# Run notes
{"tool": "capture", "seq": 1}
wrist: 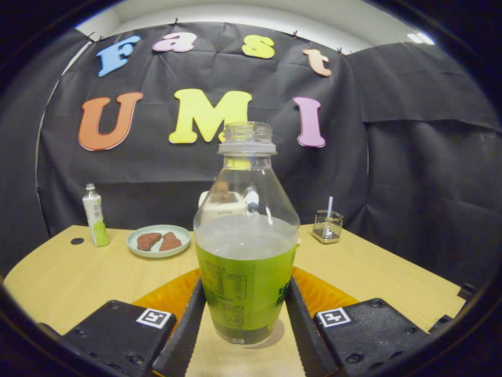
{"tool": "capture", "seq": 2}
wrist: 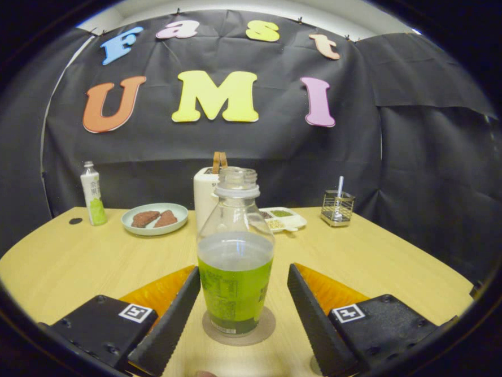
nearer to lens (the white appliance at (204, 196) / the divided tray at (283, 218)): The white appliance
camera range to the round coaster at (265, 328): 15.7 cm
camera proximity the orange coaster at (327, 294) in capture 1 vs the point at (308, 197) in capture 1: The orange coaster at (327, 294) in capture 1
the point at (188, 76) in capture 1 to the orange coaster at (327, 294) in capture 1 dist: 91.8 cm
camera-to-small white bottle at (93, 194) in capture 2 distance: 37.5 cm
